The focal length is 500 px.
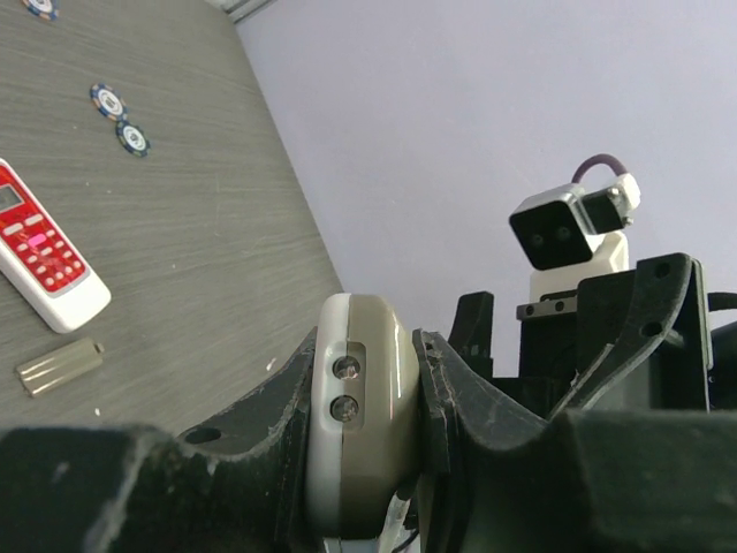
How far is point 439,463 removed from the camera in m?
0.081

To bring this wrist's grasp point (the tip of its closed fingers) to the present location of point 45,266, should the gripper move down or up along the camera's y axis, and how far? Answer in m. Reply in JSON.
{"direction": "up", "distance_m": 0.026}

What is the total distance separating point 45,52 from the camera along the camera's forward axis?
0.464 m

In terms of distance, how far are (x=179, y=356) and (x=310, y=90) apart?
56.6cm

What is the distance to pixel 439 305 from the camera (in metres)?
0.855

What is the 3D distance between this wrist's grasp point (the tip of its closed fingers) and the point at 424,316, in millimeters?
724

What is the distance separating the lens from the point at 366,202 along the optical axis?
865 millimetres

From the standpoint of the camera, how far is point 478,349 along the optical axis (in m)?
0.284

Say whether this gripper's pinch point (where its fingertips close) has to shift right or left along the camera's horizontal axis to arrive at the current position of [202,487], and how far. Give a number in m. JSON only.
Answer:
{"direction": "left", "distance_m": 0.018}

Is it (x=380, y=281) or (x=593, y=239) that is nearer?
(x=593, y=239)

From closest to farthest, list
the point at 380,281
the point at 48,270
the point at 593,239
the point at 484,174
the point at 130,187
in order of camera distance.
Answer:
the point at 593,239
the point at 48,270
the point at 130,187
the point at 484,174
the point at 380,281

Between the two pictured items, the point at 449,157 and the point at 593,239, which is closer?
the point at 593,239

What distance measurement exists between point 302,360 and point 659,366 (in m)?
0.169

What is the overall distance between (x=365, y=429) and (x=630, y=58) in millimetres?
821

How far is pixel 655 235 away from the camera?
74.2 cm

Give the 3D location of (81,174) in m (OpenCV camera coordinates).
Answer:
(-0.255, -0.091, 0.449)

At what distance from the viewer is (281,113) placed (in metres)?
0.875

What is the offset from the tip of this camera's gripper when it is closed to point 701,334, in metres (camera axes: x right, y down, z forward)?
(0.138, 0.006, 0.053)

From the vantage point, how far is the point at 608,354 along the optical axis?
0.199m

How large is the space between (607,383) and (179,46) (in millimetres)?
696

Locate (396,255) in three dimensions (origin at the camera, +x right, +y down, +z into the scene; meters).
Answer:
(0.050, -0.037, 0.863)

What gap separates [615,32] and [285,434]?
33.23 inches

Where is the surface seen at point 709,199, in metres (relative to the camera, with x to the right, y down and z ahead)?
(0.508, -0.114, 0.714)

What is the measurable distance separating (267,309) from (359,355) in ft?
1.815

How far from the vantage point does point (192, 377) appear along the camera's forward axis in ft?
1.575

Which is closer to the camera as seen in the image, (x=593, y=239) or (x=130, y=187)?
(x=593, y=239)

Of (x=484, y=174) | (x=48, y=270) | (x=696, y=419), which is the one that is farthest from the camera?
(x=484, y=174)
